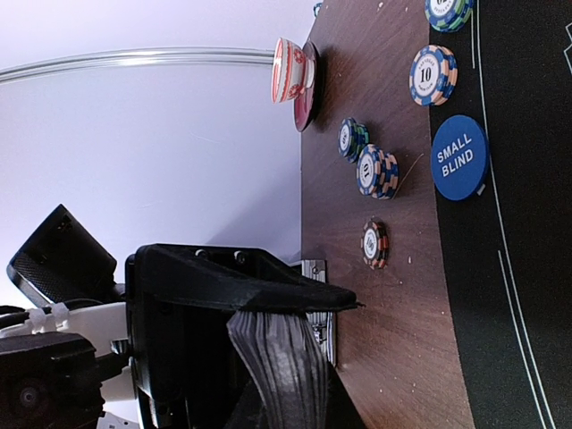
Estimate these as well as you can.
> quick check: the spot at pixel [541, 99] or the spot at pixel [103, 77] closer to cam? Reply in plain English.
Out of the spot at pixel [541, 99] and the spot at pixel [103, 77], closest to the camera is the spot at pixel [541, 99].
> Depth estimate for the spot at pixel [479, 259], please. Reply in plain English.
From where the picture was taken, the spot at pixel [479, 259] is about 136 millimetres away.
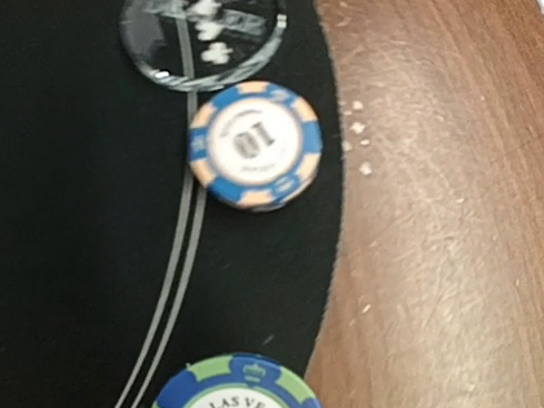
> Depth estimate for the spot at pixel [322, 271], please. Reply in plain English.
From where the picture was taken, the spot at pixel [322, 271] is about 137 millimetres away.
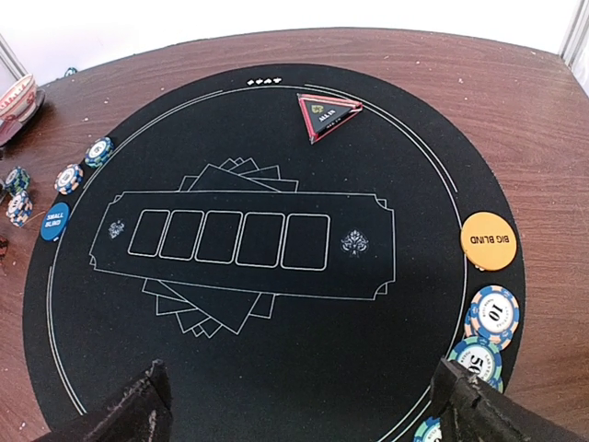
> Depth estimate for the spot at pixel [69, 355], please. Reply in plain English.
From where the picture was taken, the spot at pixel [69, 355] is about 205 millimetres away.
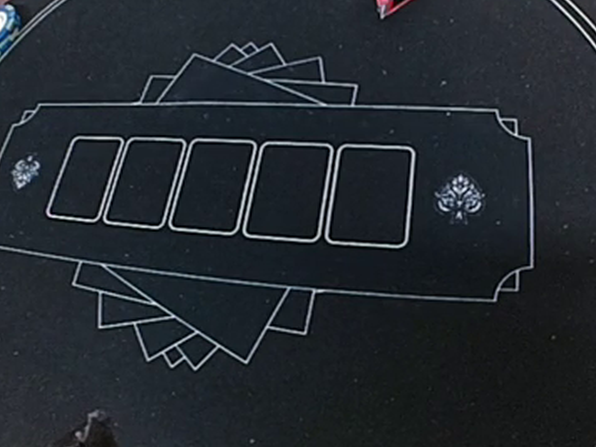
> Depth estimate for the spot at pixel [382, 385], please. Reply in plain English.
From where the picture was taken, the spot at pixel [382, 385] is about 202 millimetres away.
